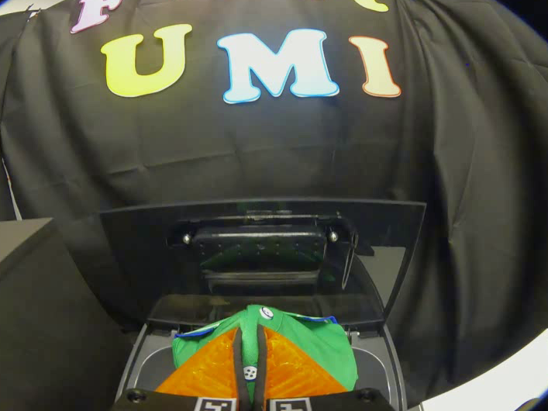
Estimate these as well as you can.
The offset in depth of pixel (x=264, y=64) relative to the washer at (x=385, y=374) is 0.46 m.
From the viewpoint of this photo, the green cloth at (x=331, y=346) is 0.13 m away.
Pixel (x=301, y=240) appears at a camera distance of 0.24 m.
From the lens, the lid at (x=140, y=265) is about 0.27 m away.
Of the black fitting at (x=260, y=246) and the square black-and-white marker at (x=213, y=409), the camera is closer to the square black-and-white marker.
Of pixel (x=177, y=228) and pixel (x=215, y=193), the one sitting further away is pixel (x=215, y=193).
Pixel (x=325, y=173) is more remote from the camera than pixel (x=243, y=226) by 0.56 m.
The washer at (x=385, y=374) and the green cloth at (x=331, y=346) are 0.20 m apart.
